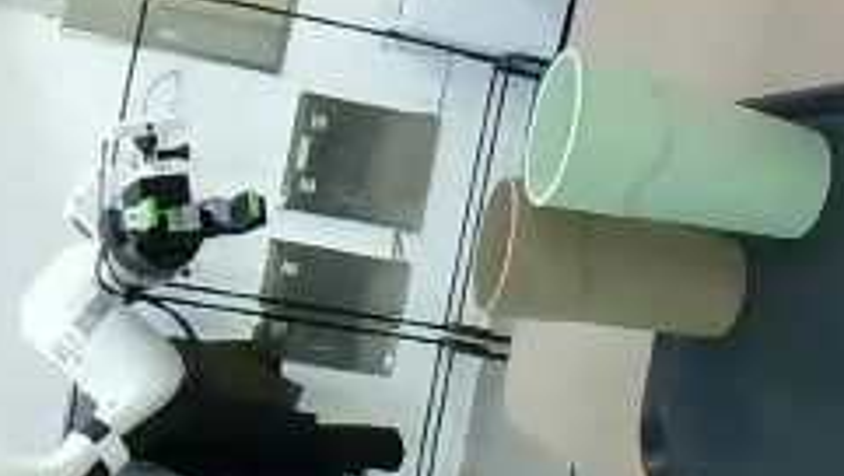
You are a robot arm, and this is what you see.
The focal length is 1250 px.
<question>For the tray at pixel column 793, row 428 to end up at the cup, does it shift right or left?
(A) right (B) left</question>
<answer>B</answer>
<question>Fingers open to 200 millimeters. Is the cup too wide for them?
(A) Yes (B) No</question>
<answer>B</answer>
<question>Looking at the frame, which way is the cup from the tray at pixel column 793, row 428, up or down?
(A) up (B) down</question>
<answer>A</answer>
